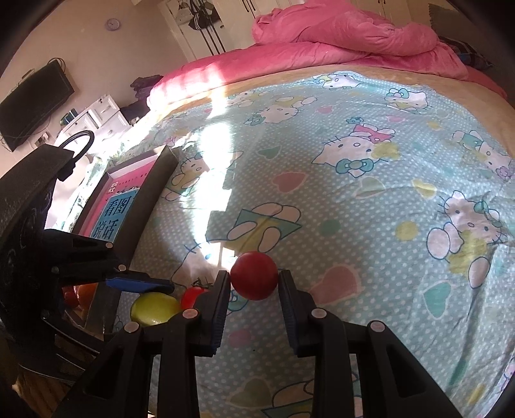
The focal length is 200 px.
direction to move the blue label to reach the round red fruit at [254, 275], left or right: right
the depth move for the blue label to reach the round red fruit at [254, 275], relative to the camera, is closer
Along the image's vertical axis, the round red fruit at [254, 275] is displaced from the blue label in this direction: down.
